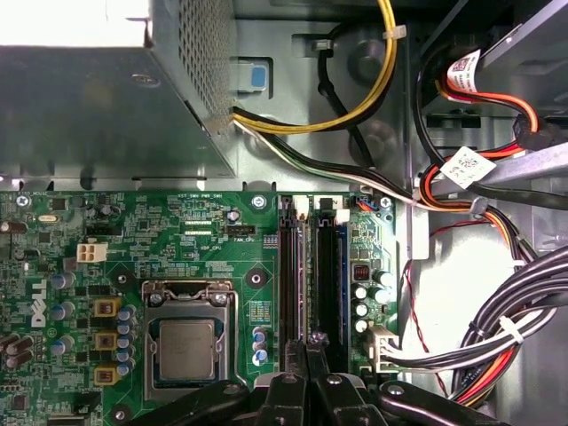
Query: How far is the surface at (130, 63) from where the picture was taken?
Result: 6.5 centimeters
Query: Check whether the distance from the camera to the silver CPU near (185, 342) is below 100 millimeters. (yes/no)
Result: no
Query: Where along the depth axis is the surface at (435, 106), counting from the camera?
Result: 19.9 centimeters
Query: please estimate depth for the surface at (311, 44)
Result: 21.7 centimeters
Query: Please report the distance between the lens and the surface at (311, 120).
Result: 21.5 centimeters
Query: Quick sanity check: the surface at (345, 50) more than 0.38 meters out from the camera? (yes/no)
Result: no
